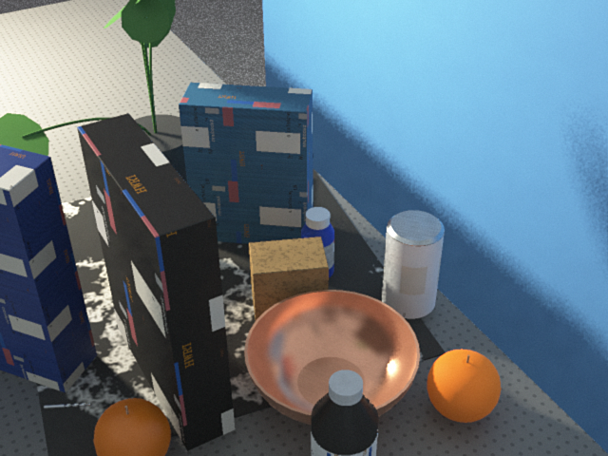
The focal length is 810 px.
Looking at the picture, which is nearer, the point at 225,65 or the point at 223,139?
the point at 223,139

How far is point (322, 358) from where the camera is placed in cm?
92.5

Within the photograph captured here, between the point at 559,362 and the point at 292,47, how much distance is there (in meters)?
1.002

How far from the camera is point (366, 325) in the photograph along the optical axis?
36.83 inches

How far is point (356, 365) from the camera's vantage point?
3.007ft

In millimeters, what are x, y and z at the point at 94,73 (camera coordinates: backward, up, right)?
(-1513, 289, -393)

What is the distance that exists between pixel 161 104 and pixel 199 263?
77.7 cm

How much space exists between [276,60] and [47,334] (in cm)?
137.2

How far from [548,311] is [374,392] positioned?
0.627m

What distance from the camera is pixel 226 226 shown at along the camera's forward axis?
3.560 feet

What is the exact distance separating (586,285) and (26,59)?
1110mm

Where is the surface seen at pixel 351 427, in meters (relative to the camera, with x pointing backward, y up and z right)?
(-0.707, -0.174, 0.042)

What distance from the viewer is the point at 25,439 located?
84.6cm

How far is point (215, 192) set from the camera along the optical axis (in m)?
1.053

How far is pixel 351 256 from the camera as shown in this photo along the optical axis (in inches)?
42.37

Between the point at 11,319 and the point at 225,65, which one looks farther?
the point at 225,65

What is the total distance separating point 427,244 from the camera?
907 millimetres

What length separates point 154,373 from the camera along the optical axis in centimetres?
85.5

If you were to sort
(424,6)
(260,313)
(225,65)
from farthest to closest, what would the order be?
(225,65) → (424,6) → (260,313)

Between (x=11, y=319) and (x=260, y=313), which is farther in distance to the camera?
(x=260, y=313)

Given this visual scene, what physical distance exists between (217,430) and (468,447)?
0.855ft

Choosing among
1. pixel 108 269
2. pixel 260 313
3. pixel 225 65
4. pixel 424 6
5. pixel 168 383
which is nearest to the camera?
pixel 168 383

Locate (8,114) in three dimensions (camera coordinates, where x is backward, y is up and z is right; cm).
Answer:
(-104.2, 14.7, -38.2)
